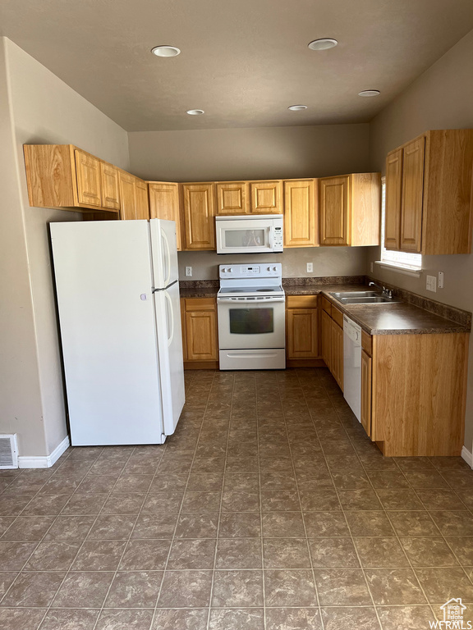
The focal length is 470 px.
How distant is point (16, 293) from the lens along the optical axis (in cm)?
303

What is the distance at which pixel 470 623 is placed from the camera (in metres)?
1.78

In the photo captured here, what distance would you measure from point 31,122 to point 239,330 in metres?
2.91

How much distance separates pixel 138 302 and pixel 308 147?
3272 mm

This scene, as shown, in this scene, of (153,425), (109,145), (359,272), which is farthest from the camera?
(359,272)

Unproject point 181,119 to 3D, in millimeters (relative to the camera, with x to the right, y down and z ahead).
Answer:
(-579, -2046, 4922)

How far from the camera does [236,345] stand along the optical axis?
206 inches

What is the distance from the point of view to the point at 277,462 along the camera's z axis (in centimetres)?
318

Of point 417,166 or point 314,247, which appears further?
point 314,247

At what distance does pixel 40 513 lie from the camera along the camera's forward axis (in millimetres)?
2660

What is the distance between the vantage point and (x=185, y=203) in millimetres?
5336

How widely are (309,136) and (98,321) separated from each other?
3.54 metres

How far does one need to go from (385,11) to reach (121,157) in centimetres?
341

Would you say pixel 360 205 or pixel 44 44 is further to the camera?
pixel 360 205

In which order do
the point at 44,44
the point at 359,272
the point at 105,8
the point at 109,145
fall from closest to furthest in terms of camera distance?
the point at 105,8, the point at 44,44, the point at 109,145, the point at 359,272

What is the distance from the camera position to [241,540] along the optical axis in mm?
2350

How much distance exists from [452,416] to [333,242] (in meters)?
2.58

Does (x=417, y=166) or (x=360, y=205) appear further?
(x=360, y=205)

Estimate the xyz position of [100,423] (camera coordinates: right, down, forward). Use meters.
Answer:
(-1.00, 0.80, 3.48)

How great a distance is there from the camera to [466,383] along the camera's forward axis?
3.06 metres

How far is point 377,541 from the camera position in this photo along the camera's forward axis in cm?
230

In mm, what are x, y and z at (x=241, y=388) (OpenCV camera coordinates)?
(45, 735, 4711)

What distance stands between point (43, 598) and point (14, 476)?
4.16 feet
